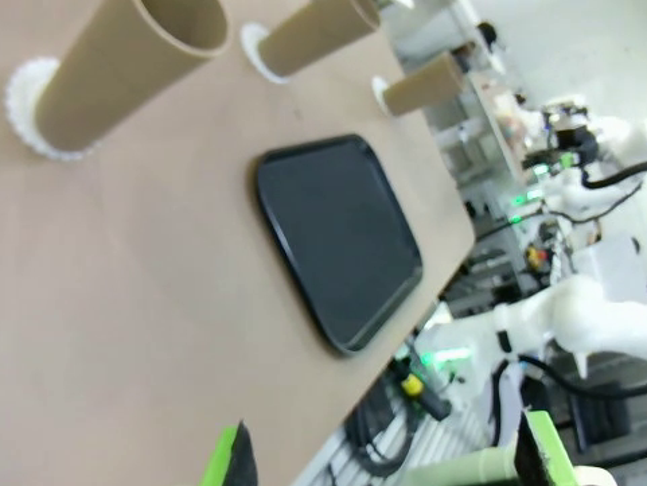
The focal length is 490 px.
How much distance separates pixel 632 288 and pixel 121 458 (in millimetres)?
2615

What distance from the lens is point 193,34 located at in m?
0.33

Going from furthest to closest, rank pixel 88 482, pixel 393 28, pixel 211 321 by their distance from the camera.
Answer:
pixel 393 28 → pixel 211 321 → pixel 88 482

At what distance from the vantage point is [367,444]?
776 millimetres

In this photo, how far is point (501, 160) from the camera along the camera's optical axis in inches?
97.19

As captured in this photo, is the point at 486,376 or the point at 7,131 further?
the point at 486,376

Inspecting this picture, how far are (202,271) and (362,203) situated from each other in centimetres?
35.0

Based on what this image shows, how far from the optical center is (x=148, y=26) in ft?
0.83

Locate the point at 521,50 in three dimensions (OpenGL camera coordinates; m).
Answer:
(1.958, 1.950, -4.387)

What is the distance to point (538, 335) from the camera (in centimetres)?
96.9

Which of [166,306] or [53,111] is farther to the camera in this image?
[166,306]

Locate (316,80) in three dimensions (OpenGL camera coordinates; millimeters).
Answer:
(-12, 260, -754)

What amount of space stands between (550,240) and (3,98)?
2773 millimetres

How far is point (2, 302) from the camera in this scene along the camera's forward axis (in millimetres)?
278

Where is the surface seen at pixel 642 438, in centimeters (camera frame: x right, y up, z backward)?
(283.4, -172.0, -346.7)

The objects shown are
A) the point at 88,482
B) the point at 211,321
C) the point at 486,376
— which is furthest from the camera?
the point at 486,376

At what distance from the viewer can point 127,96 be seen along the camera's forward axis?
30.3 centimetres

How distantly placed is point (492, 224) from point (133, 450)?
2445 mm

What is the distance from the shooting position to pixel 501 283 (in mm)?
2762

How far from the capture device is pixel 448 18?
3290 mm

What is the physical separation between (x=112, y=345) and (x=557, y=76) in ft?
16.48

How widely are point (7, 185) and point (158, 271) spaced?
146 mm

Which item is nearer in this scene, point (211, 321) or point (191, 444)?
point (191, 444)
